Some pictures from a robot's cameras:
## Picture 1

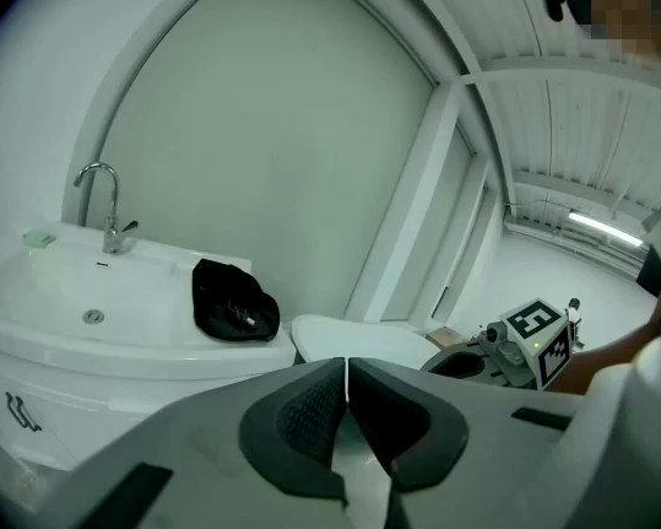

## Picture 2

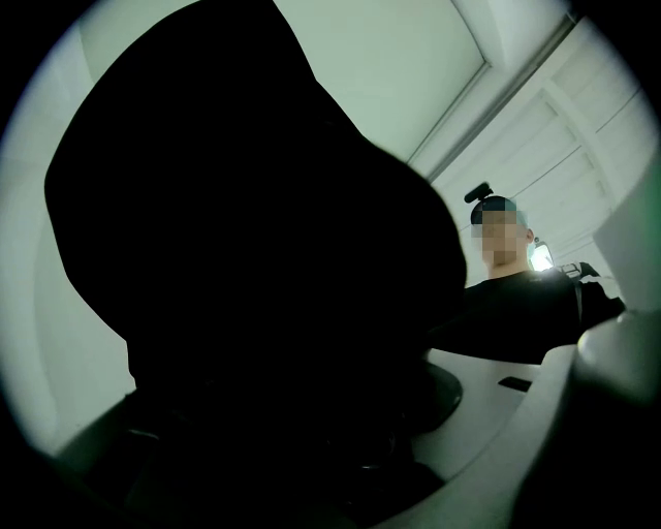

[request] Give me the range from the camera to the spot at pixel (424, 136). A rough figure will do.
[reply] 958 mm, roughly.
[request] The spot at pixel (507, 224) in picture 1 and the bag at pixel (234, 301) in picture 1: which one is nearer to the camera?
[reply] The bag at pixel (234, 301) in picture 1 is nearer.
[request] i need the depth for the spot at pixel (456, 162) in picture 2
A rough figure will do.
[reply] That's 981 mm.
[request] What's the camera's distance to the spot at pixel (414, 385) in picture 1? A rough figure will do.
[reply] The depth is 60 mm.
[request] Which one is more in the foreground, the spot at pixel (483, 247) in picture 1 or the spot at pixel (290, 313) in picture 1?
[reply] the spot at pixel (290, 313) in picture 1
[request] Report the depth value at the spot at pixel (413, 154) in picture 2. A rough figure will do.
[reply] It's roughly 1145 mm from the lens.
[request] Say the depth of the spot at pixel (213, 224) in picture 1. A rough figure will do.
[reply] 709 mm or so.
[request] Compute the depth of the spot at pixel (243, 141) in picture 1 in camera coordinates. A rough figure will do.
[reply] About 652 mm.
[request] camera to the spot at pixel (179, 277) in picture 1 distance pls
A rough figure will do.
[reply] About 483 mm.
